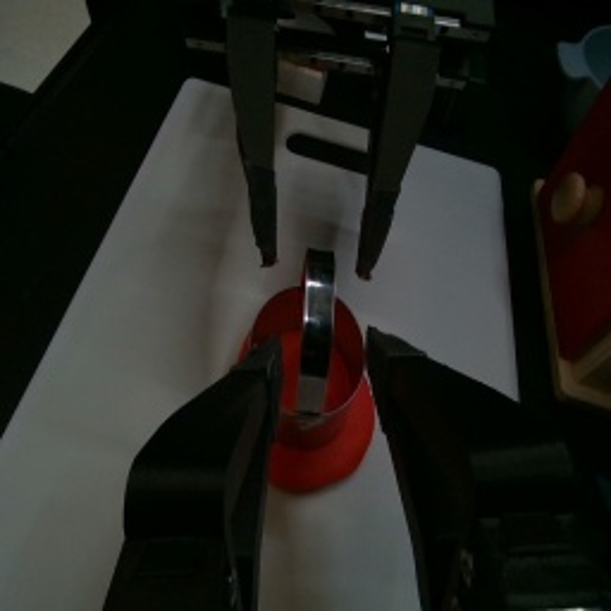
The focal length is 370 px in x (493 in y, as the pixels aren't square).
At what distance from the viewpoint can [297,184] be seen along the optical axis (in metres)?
0.291

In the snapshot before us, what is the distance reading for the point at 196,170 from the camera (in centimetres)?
28.7

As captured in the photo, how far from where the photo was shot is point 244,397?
96 mm

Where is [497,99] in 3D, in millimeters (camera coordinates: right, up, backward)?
(192, 155, -370)

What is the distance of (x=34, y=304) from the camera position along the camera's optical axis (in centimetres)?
22.7

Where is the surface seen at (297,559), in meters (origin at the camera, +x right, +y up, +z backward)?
(-0.004, -0.094, -0.184)

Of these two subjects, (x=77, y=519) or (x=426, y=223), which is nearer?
(x=77, y=519)

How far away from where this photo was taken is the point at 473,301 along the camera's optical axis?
0.857ft

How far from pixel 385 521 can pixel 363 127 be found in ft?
0.793

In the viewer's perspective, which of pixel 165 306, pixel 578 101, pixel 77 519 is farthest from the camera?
pixel 578 101

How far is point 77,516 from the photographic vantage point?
7.18 inches

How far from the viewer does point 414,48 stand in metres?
0.153

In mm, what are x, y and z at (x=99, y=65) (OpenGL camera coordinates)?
(-183, 160, -328)

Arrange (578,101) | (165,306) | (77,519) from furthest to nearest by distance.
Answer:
(578,101), (165,306), (77,519)

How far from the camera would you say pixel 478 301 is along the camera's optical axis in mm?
262

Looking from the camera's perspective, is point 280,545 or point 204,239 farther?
point 204,239

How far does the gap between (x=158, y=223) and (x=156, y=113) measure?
93 millimetres

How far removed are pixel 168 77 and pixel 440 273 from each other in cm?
26.5

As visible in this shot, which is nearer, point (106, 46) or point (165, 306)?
point (165, 306)

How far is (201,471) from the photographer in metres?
0.072

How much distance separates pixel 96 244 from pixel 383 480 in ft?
0.705

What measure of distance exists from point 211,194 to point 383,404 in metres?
0.199

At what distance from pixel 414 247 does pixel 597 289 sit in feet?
0.369
